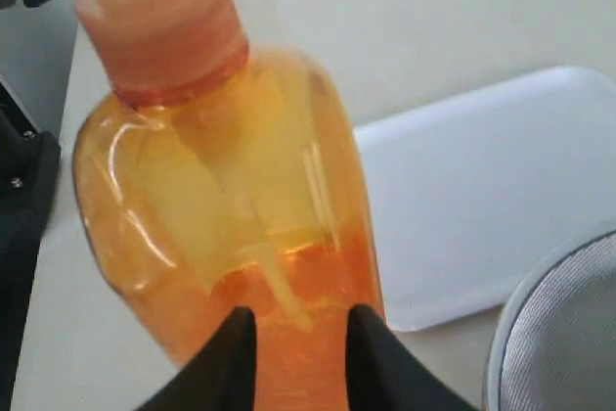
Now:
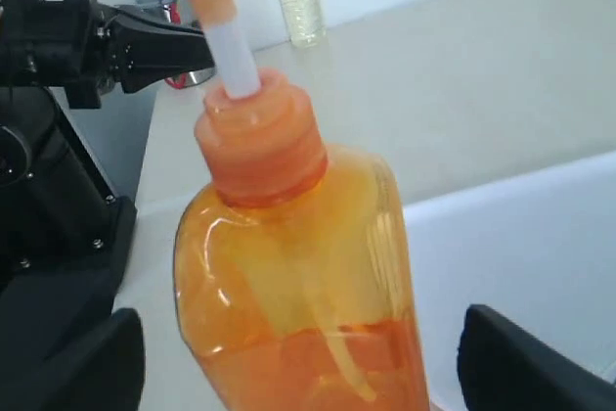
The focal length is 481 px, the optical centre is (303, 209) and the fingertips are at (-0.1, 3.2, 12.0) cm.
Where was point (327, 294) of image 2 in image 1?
[256, 210]
